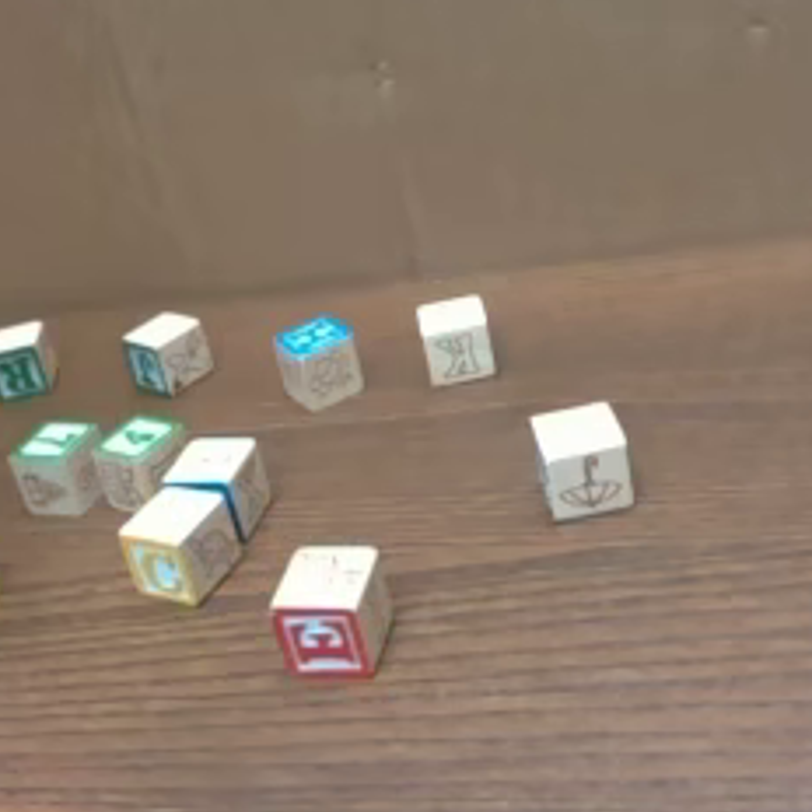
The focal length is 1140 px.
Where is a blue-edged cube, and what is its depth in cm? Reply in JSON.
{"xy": [222, 463], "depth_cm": 45.0}
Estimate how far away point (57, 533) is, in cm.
48.6
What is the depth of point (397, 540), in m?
0.434
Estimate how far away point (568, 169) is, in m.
0.612
